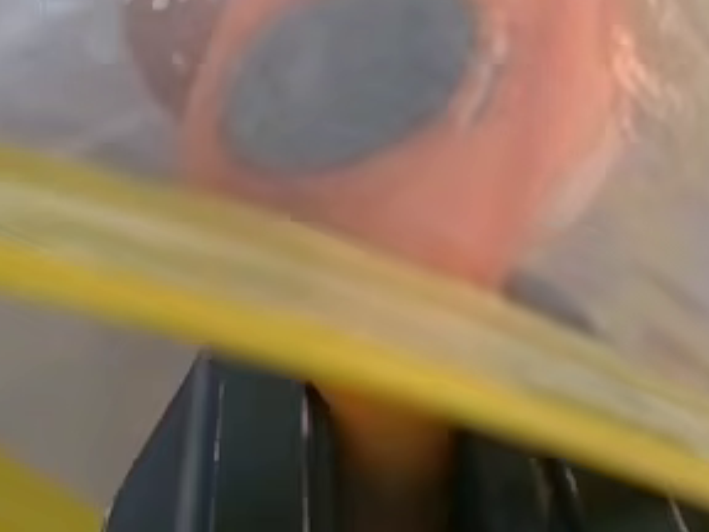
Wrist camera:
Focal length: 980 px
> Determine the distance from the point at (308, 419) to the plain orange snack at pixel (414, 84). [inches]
My estimate is 1.0 in.
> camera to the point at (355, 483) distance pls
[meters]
0.071 m, roughly.
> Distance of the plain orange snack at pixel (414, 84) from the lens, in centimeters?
Close to 7.1 cm.
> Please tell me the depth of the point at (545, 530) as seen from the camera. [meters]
I'd estimate 0.065 m.
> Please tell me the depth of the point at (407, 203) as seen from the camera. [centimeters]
About 7.0 cm.
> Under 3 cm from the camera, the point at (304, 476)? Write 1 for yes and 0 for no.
0
